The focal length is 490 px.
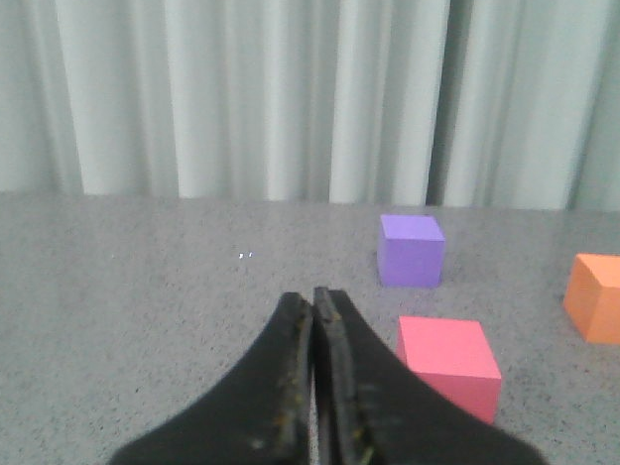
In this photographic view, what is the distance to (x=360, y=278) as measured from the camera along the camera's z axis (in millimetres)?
543

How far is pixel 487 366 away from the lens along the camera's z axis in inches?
13.00

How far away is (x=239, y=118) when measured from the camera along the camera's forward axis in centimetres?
71.4

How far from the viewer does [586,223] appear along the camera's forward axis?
27.08 inches

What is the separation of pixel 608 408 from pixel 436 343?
153mm

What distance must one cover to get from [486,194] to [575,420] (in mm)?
448

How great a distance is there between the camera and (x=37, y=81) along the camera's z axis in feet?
2.317

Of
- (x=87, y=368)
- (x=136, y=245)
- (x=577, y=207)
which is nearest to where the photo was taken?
(x=87, y=368)

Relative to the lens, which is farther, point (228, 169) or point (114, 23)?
point (228, 169)

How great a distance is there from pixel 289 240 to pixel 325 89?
22.9 cm

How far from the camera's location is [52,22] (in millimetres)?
654

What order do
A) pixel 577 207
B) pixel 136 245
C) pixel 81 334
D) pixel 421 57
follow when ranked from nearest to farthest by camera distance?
pixel 81 334 → pixel 136 245 → pixel 421 57 → pixel 577 207

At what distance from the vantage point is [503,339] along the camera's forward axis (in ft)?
1.486

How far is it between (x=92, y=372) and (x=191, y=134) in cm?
39.5

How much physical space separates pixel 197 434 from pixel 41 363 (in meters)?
0.418

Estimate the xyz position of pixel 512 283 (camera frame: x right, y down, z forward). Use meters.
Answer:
(0.223, 0.056, 0.542)

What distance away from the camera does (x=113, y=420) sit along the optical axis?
36.1cm

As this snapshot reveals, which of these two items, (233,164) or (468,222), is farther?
(233,164)

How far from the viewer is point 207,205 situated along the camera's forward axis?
0.719 m

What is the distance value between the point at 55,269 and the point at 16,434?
0.238 m

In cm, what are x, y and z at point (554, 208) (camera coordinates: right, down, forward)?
(36.8, -3.6, 73.7)

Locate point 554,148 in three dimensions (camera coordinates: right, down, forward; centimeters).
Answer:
(35.3, -12.2, 70.3)

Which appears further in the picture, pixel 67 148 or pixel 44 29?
pixel 67 148
